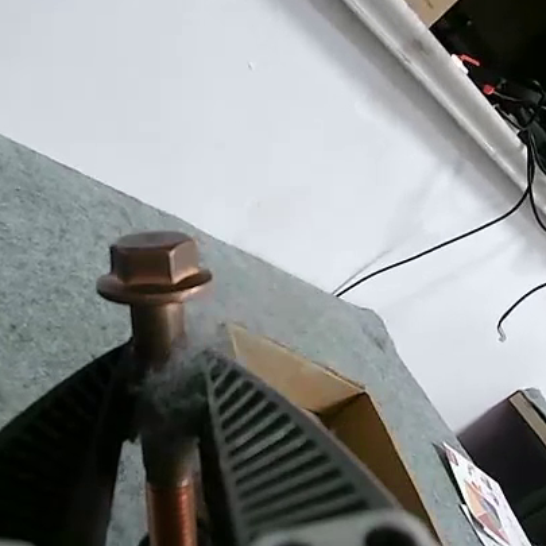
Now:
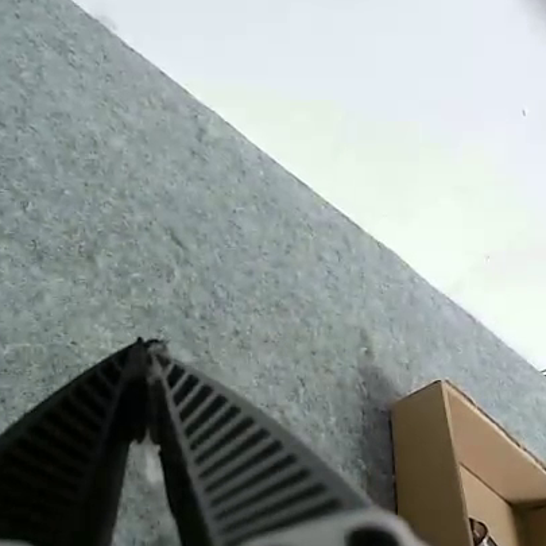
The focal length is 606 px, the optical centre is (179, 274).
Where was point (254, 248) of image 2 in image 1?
[23, 241]
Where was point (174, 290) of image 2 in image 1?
out of view
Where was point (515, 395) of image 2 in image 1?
[310, 319]
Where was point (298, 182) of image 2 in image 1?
[65, 168]
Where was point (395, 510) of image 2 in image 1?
hidden
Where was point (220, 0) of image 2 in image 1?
out of view
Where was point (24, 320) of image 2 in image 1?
out of view
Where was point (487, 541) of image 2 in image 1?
hidden
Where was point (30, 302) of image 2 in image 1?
out of view
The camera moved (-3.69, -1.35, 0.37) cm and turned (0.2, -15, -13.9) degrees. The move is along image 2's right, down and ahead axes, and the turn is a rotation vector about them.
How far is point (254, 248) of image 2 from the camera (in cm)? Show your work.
Same point in image 1: (23, 241)
Lens distortion: small
Without the rotation = (23, 241) rotated by (-0.2, 15, 13.9) degrees = (195, 228)
Disparity in x = 195 - 254 = -59 px
Pixels from centre = 195 - 179 = 16 px
Depth = (focal length * move right - pixels from centre * move ahead) / disparity = (606 * (-3.69) - 16 * 0.37) / (-59) = (-2236.14 - 5.92) / (-59) = -2242.06 / (-59) = 38.0 cm
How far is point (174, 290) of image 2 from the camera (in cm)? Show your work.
Same point in image 1: out of view, so can't triangulate
Depth ~ 31.1 cm
